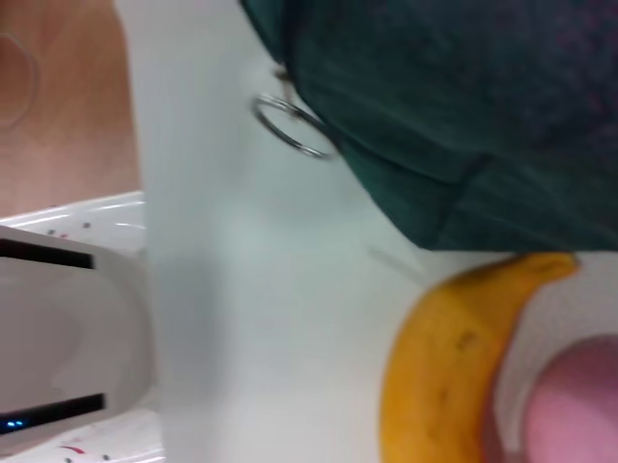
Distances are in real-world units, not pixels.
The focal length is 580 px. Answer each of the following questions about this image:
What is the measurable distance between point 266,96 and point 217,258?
76 millimetres

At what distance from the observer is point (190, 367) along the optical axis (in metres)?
0.258

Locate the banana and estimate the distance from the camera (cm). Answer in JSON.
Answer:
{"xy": [435, 377], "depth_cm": 21.0}

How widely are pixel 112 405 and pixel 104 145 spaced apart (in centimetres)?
60.2

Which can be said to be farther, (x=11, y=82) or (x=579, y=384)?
(x=11, y=82)

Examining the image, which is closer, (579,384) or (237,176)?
(579,384)

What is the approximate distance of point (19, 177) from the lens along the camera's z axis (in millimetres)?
1135

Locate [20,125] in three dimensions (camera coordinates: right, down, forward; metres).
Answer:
(-0.574, -0.212, 1.150)

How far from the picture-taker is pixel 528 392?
22.7 cm

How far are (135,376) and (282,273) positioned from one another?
48.7 cm

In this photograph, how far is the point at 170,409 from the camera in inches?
10.15

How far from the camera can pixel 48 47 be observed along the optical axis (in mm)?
1155

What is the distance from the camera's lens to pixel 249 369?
9.96 inches

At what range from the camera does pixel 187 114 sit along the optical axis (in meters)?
0.271

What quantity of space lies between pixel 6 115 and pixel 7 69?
94mm

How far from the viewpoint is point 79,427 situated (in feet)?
1.921

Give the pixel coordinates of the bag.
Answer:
[463, 95]

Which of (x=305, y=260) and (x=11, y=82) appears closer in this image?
(x=305, y=260)

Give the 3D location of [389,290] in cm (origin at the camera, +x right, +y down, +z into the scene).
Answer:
(3.1, 2.4, 24.5)
